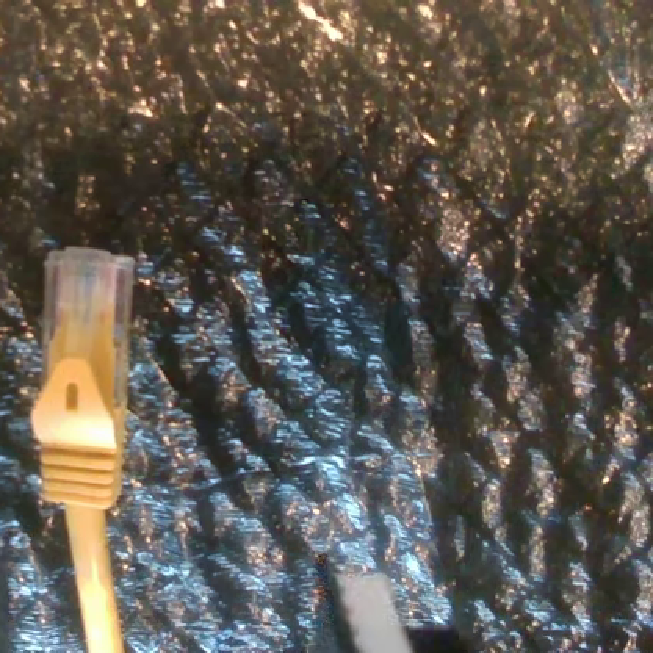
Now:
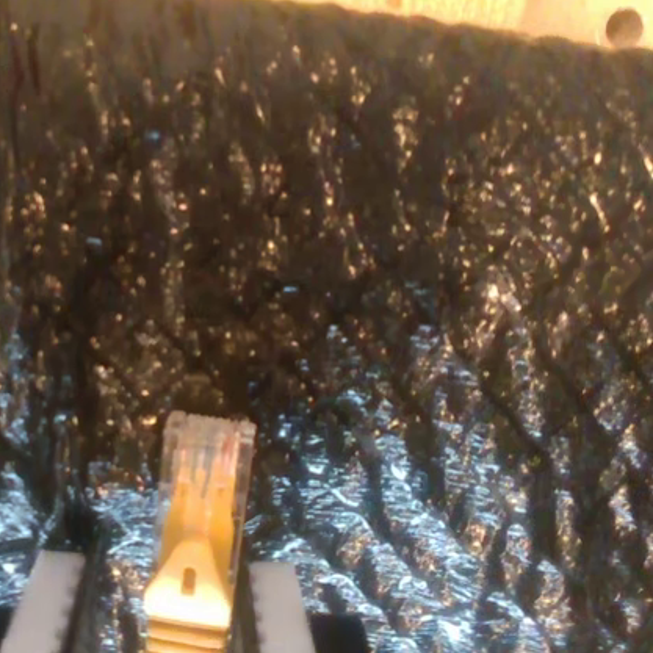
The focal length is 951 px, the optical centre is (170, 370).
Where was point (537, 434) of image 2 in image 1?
[389, 264]
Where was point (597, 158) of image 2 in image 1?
out of view
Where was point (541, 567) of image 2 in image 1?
[407, 400]
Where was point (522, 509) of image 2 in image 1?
[383, 342]
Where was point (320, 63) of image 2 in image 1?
out of view
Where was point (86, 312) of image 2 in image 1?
out of view
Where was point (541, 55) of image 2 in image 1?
out of view
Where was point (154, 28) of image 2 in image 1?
out of view
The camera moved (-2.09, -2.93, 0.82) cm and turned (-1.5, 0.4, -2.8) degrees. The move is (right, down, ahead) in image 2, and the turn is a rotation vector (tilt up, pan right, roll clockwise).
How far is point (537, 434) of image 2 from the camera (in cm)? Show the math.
Match in image 1: (389, 264)
Lens distortion: small
Without the rotation = (389, 264) rotated by (1.5, -0.4, 2.8) degrees = (388, 250)
Disparity in y = 250 - 434 = -184 px
Pixels from centre = 250 - 370 = -120 px
Depth = (focal length × move down - pixels from centre × move ahead) / disparity = (951 × (-2.93) - (-120) × 0.82) / (-184) = (-2786.43 - (-98.4)) / (-184) = -2688.03 / (-184) = 14.6 cm
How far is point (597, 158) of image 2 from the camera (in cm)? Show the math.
Match in image 1: out of view, so can't triangulate
Estimated depth ≈ 13.2 cm
